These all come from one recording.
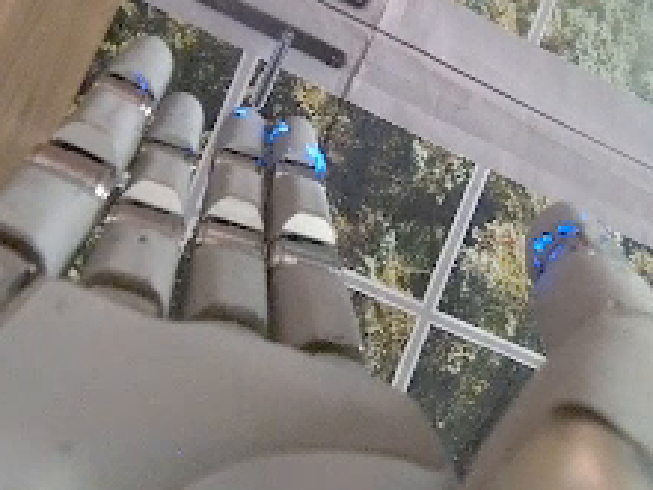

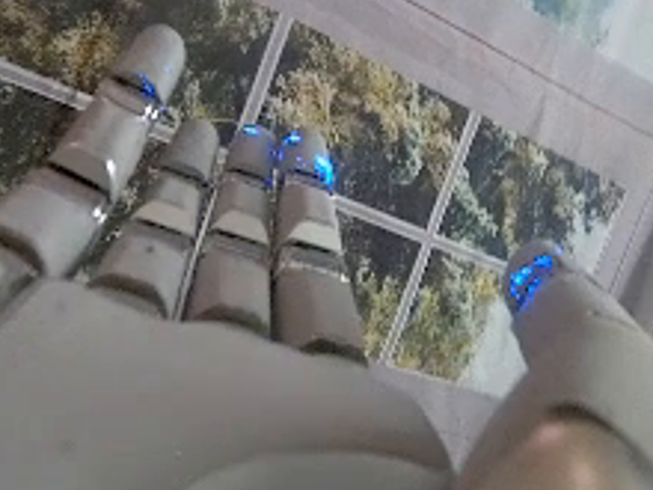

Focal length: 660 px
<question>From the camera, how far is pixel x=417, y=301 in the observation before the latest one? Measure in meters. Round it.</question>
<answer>0.53</answer>
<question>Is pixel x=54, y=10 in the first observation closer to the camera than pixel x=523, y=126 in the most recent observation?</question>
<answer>yes</answer>
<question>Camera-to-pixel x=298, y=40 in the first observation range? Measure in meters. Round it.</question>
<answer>0.48</answer>
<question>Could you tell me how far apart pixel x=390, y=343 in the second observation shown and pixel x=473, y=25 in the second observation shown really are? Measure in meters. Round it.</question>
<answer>0.28</answer>
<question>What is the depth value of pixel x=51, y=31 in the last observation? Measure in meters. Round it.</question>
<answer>0.46</answer>
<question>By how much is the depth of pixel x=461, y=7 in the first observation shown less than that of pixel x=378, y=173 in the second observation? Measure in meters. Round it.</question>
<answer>0.08</answer>
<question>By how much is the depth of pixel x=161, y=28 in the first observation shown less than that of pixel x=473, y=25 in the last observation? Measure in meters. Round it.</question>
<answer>0.10</answer>
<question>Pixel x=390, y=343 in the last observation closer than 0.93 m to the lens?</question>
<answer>yes</answer>
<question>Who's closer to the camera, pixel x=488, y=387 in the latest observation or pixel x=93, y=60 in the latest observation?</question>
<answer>pixel x=93, y=60 in the latest observation</answer>
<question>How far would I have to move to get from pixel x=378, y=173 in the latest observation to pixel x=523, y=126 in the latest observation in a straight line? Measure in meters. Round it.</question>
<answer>0.15</answer>
